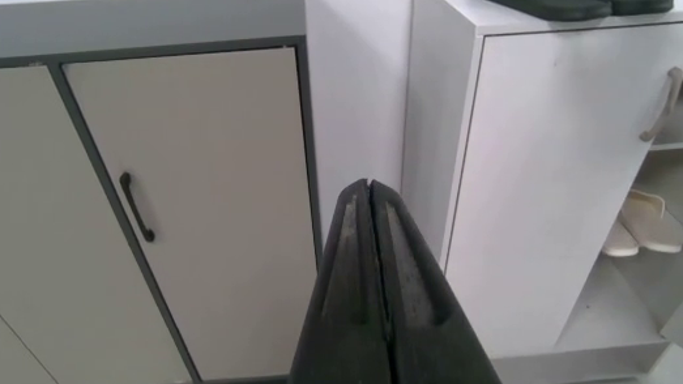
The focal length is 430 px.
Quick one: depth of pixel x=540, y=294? Looks like 0.728 meters.
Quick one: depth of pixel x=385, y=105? Looks like 0.813 meters.
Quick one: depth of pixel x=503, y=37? Looks like 0.473 meters.
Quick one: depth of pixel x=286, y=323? Looks like 0.719 meters.
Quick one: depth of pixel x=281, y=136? Looks like 0.517 meters.
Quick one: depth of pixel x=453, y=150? Looks like 0.558 meters.
